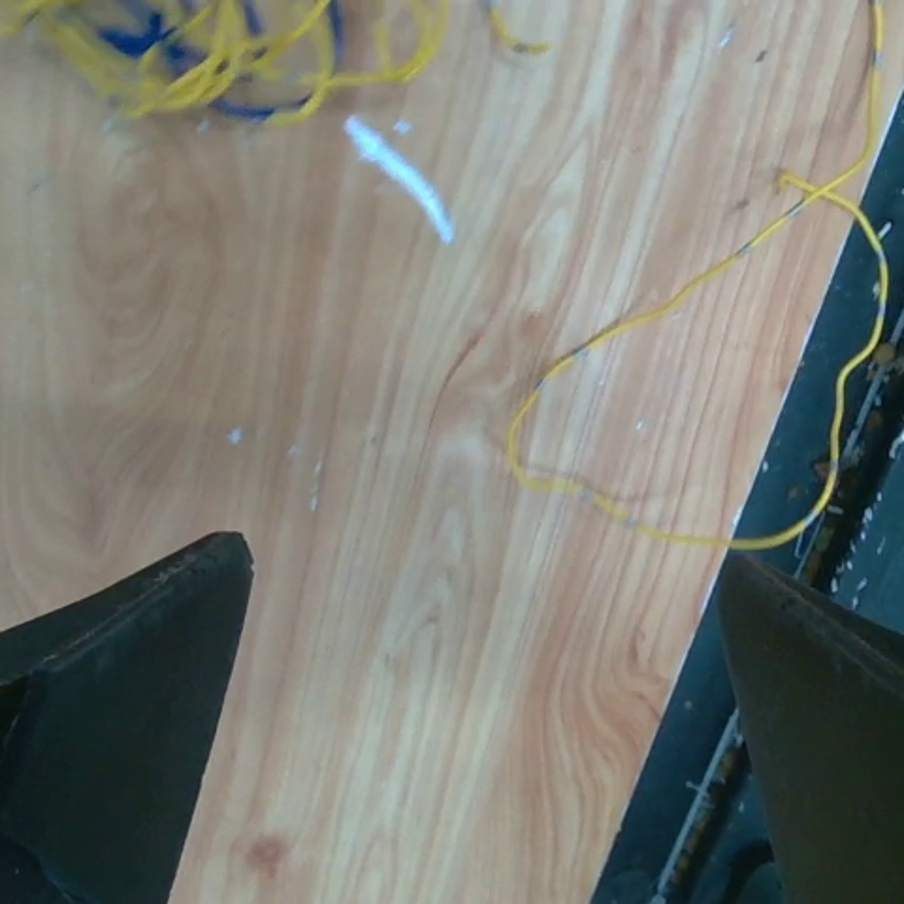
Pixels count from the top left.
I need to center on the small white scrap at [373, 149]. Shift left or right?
left

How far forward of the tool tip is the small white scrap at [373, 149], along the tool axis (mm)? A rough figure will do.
84 millimetres

